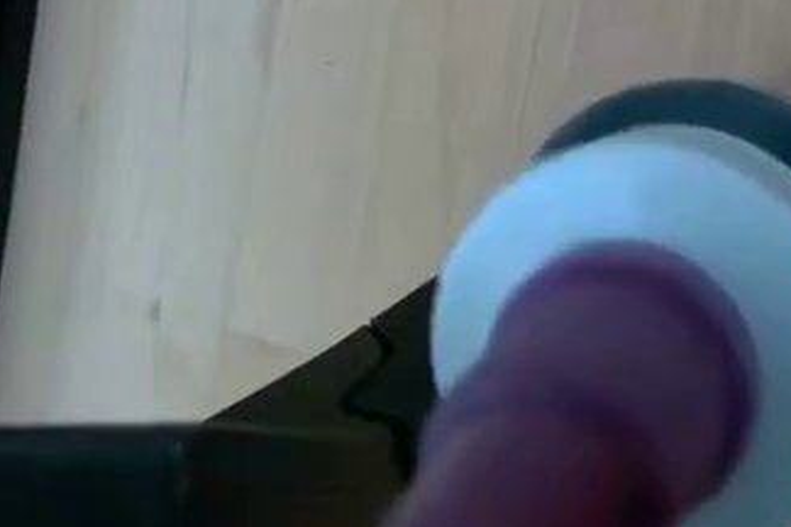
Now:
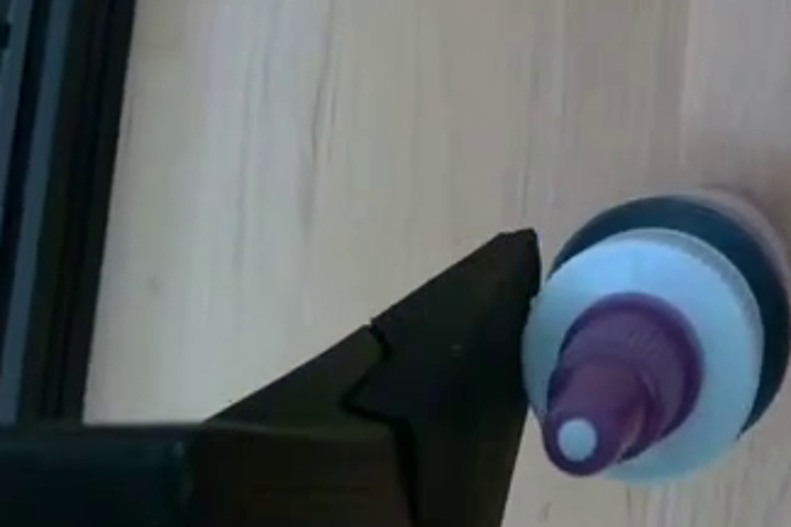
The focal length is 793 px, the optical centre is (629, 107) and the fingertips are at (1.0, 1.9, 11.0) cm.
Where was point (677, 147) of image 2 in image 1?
[740, 5]
